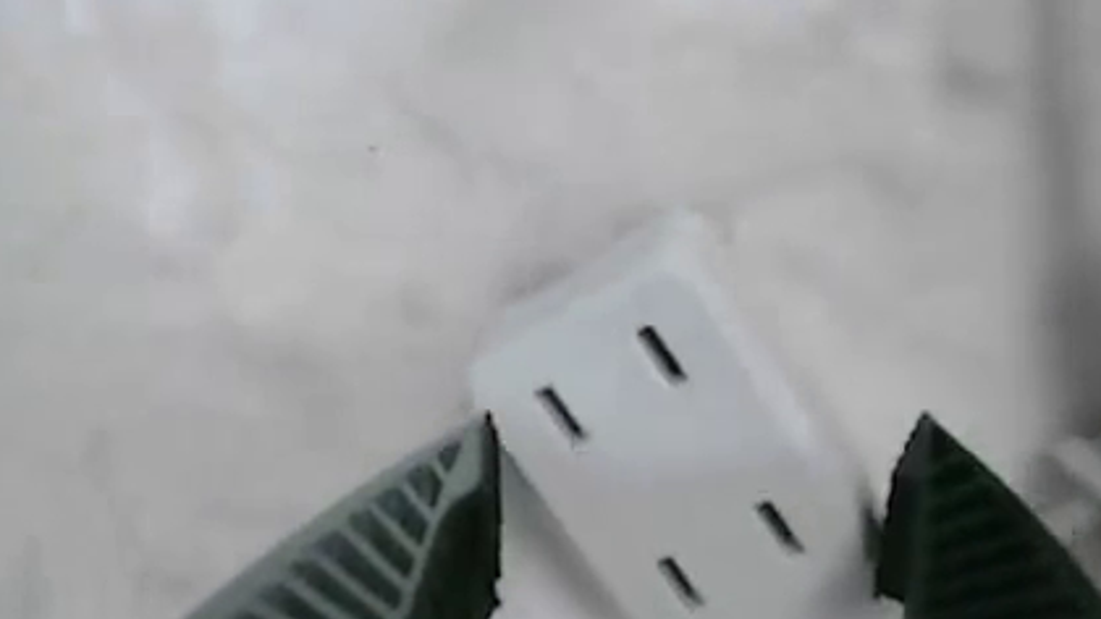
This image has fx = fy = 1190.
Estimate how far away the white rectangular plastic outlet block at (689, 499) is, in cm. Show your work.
Real size ≈ 2.9 cm
Edges: (587, 562), (815, 423)
Apparent size = √((815 − 587)² + (562 − 423)²) = 267 px
Depth = focal length × real size ÷ apparent size = 1190 × 2.9 ÷ 267 = 12.9 cm
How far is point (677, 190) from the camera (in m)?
0.12
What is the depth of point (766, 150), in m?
0.12
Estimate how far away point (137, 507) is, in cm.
13.9
